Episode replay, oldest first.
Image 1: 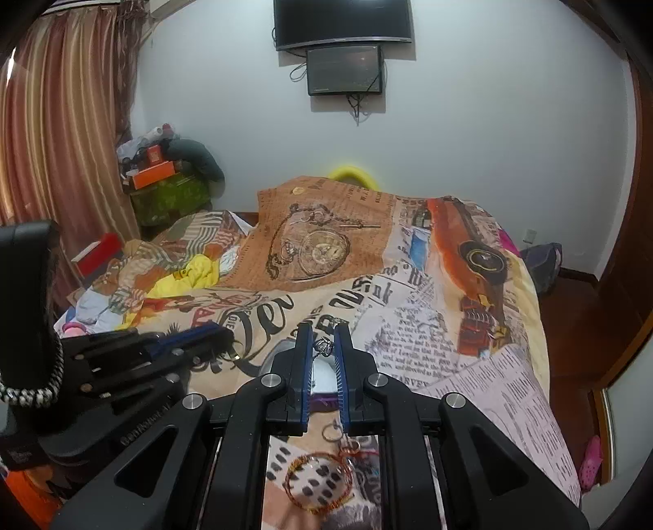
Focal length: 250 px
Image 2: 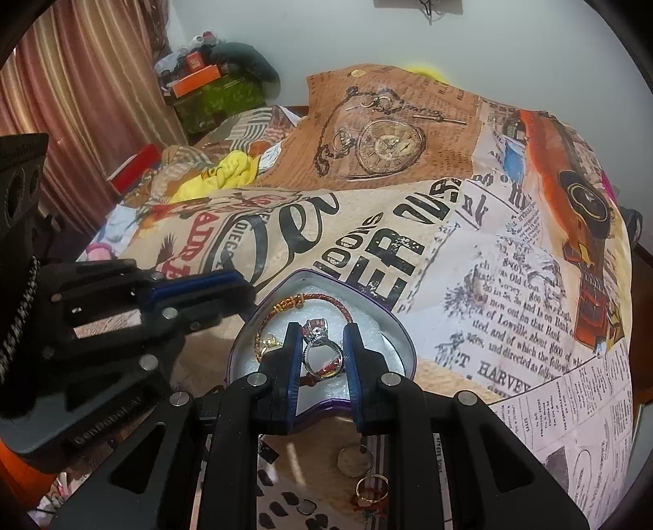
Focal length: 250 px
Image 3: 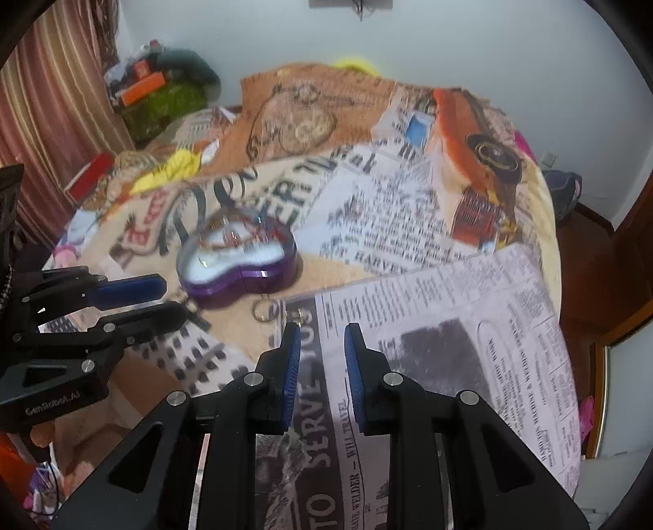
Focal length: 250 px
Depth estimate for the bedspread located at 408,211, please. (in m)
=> around 0.242 meters
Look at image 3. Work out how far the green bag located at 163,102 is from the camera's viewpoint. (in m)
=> around 1.038 meters
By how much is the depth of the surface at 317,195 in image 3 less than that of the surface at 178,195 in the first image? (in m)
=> 1.135 meters
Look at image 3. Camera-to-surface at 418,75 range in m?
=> around 0.916 meters
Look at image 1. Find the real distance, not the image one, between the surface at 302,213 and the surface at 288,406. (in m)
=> around 0.612 meters
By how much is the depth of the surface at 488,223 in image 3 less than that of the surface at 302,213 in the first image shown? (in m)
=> 0.420 meters
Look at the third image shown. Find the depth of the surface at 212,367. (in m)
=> around 0.159 meters
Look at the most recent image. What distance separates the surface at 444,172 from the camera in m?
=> around 0.361 meters
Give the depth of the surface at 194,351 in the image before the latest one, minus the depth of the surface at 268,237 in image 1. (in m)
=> -0.494 meters
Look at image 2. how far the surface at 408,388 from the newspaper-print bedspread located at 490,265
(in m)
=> around 0.151 meters
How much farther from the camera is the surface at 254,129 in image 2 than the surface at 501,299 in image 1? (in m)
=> 0.366 meters
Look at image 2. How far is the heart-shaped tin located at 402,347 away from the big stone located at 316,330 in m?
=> around 0.049 meters
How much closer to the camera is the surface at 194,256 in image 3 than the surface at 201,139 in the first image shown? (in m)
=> 1.285 meters
